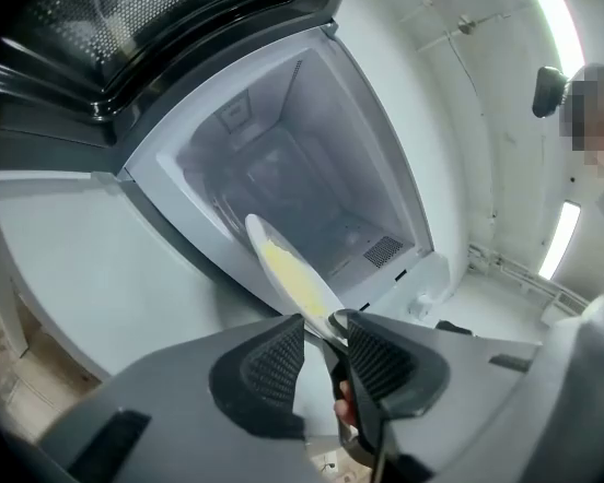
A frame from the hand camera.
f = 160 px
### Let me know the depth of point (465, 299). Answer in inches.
Roughly 90.9 inches from the viewpoint.

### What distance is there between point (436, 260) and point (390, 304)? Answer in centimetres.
Just about 10.5 centimetres.

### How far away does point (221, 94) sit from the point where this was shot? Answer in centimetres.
Its depth is about 10.9 centimetres.

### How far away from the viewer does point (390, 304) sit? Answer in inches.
Depth: 8.8 inches.

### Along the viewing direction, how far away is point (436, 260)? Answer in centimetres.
Maybe 21.6 centimetres.

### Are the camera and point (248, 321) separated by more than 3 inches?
yes

